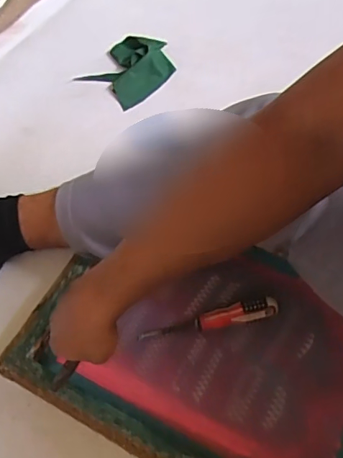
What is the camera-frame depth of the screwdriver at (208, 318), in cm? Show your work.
Edge pixels: (140, 334), (278, 306)
Actual size across the view ≈ 18.9 cm
Size in the image = √((278 − 140)² + (334 − 306)²) = 141 px
Focal length ≈ 470 px
Distance from the camera = focal length × actual size / size in the image = 470 × 18.9 / 141 = 63.0 cm
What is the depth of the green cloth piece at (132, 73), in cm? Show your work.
Edge pixels: (75, 80), (176, 69)
Actual size across the view ≈ 19.4 cm
Size in the image = √((176 − 75)² + (80 − 69)²) = 102 px
Distance from the camera = focal length × actual size / size in the image = 470 × 19.4 / 102 = 89.4 cm
